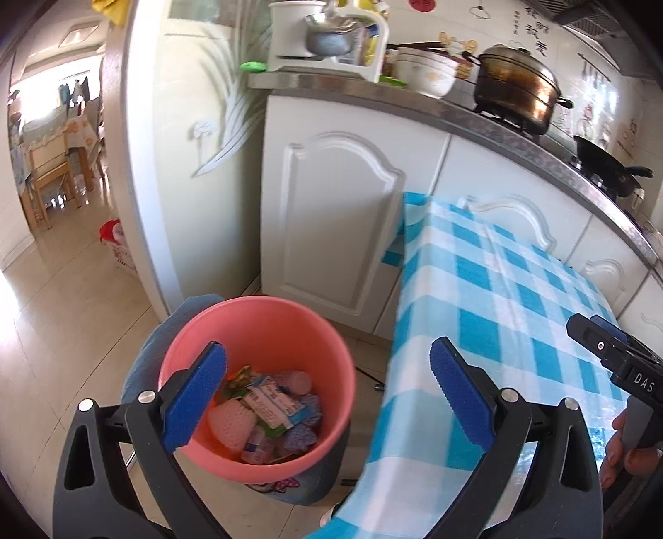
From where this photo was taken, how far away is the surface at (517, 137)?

approximately 323 mm

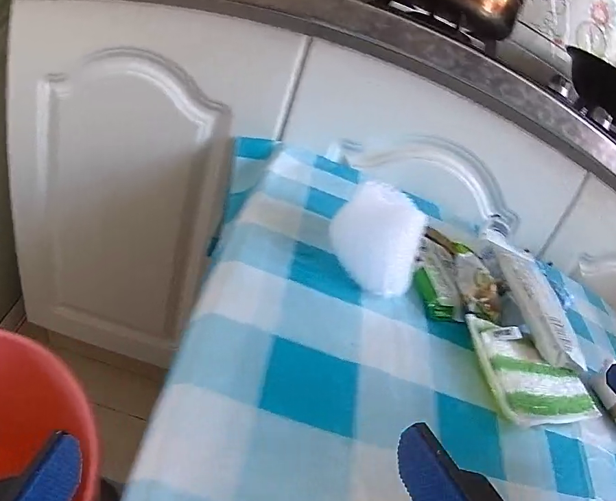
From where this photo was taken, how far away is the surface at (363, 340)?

approximately 272 mm

